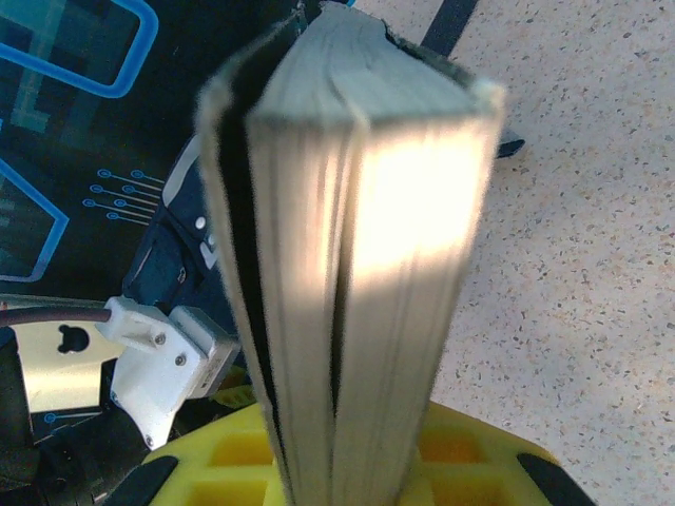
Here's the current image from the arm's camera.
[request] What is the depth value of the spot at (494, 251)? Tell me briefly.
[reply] The camera is 273 mm from the spot at (494, 251).
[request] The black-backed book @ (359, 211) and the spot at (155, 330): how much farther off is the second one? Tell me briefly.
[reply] The spot at (155, 330) is 186 mm farther back.
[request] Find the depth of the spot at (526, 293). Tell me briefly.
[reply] Somewhere near 253 mm.
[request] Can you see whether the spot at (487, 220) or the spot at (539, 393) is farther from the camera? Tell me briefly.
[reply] The spot at (487, 220), I'd say.
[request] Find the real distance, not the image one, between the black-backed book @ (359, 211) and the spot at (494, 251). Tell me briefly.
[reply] 251 mm or so.
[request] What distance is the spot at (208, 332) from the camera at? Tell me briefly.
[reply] The camera is 226 mm from the spot at (208, 332).
